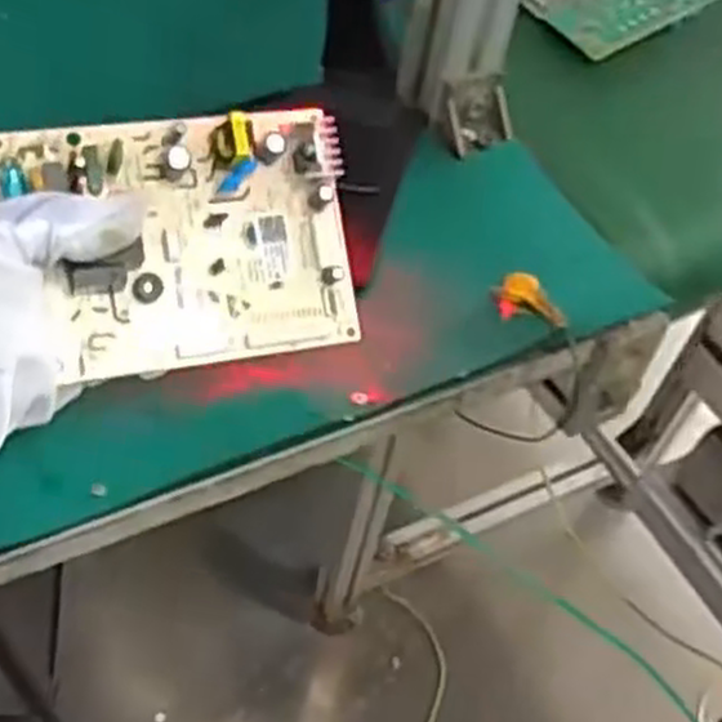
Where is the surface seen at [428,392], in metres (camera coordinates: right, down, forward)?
(0.031, 0.015, 0.456)

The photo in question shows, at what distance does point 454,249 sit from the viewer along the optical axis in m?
0.52

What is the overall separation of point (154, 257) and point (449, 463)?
1159 millimetres

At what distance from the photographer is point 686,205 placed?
1.856 ft

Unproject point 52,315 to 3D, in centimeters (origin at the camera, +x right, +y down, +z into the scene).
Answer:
(-12.0, -1.8, 37.1)

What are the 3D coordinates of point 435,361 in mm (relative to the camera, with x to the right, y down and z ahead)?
(35, 1, 468)

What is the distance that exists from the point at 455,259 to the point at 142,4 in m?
0.31

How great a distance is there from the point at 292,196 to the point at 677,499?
0.30 metres

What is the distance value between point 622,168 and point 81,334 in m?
0.34

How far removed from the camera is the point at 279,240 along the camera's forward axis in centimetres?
41.4

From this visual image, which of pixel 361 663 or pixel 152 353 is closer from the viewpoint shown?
pixel 152 353

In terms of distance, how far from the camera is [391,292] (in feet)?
1.62

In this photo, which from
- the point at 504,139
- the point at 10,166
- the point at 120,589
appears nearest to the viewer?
the point at 10,166

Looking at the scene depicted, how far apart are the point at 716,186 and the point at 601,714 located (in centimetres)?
82.1

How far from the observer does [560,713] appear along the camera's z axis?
1216 mm

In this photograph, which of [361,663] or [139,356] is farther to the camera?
[361,663]

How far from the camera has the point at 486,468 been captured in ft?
4.80

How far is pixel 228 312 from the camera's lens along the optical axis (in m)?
0.40

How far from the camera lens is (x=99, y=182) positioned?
367 mm

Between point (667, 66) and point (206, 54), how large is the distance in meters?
0.29

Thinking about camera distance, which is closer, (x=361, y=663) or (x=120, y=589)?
(x=361, y=663)

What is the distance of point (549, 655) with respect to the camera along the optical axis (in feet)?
4.04

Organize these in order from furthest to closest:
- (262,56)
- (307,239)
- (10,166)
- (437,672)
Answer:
(437,672) > (262,56) > (307,239) > (10,166)
